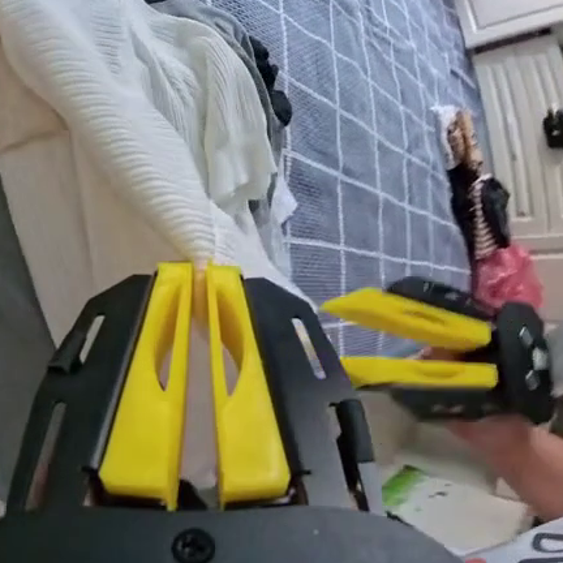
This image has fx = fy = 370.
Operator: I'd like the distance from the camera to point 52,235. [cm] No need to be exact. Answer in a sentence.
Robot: Looking through the camera, point 52,235 is about 19 centimeters away.
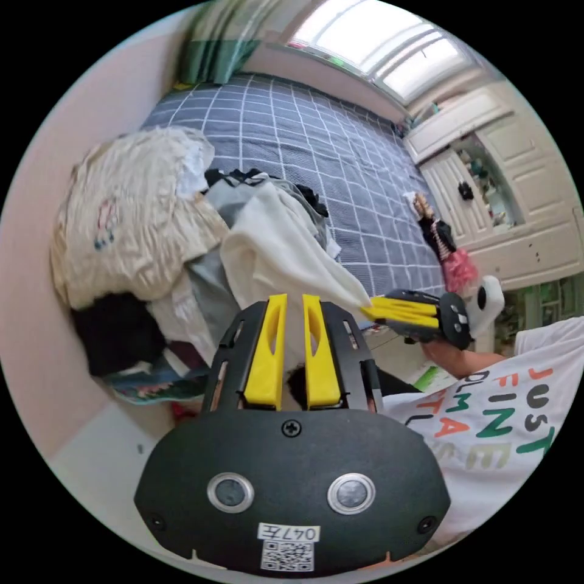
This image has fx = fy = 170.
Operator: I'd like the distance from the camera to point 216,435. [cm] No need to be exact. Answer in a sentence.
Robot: Looking through the camera, point 216,435 is about 4 centimeters away.
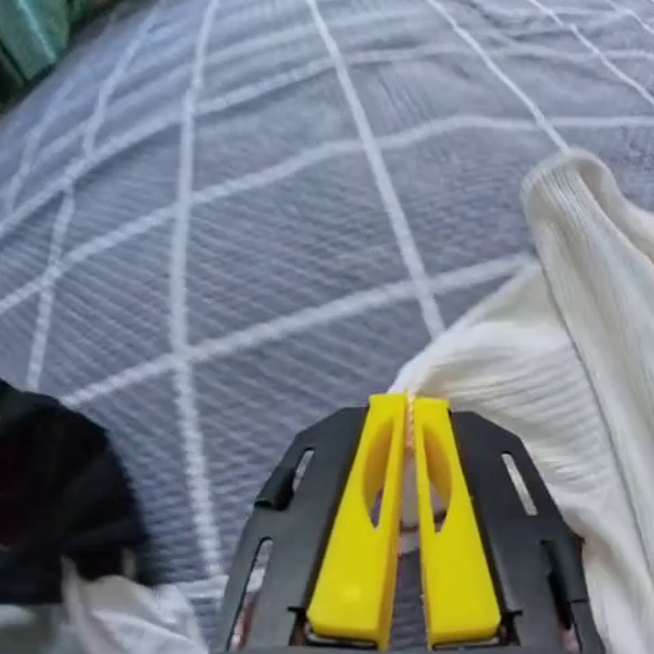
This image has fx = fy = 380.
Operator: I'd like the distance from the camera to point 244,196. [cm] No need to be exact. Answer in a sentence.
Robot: Looking through the camera, point 244,196 is about 36 centimeters away.
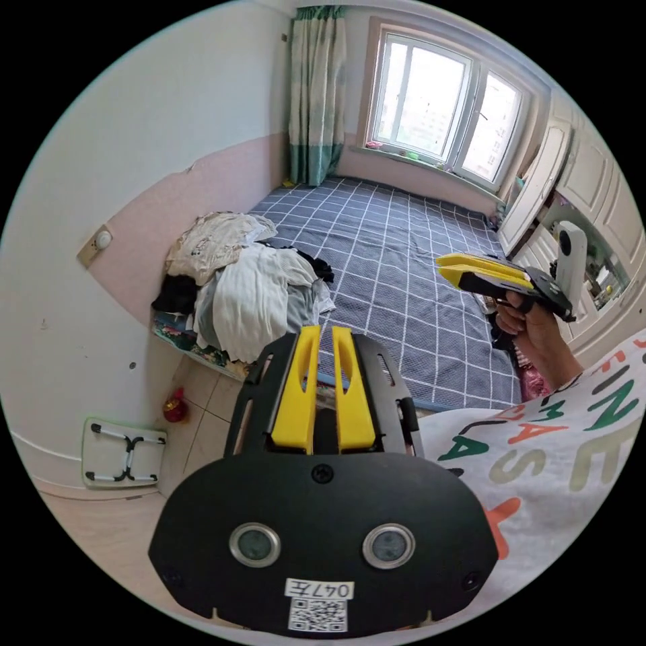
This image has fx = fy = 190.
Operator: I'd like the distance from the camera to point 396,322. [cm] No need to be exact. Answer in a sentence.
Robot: Looking through the camera, point 396,322 is about 91 centimeters away.
